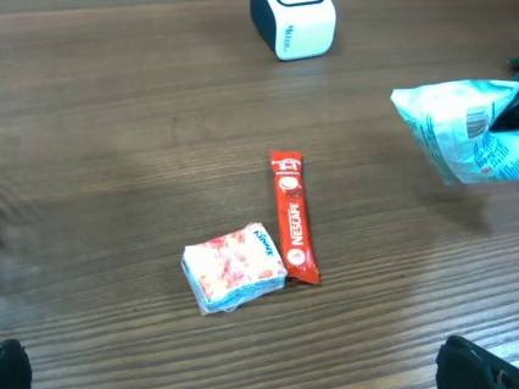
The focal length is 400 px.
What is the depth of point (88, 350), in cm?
28.7
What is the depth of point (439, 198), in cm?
40.1
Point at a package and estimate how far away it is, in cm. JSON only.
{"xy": [448, 110], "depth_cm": 28.9}
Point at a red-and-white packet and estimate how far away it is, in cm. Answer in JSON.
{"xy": [286, 159], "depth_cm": 40.7}
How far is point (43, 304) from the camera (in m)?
0.306
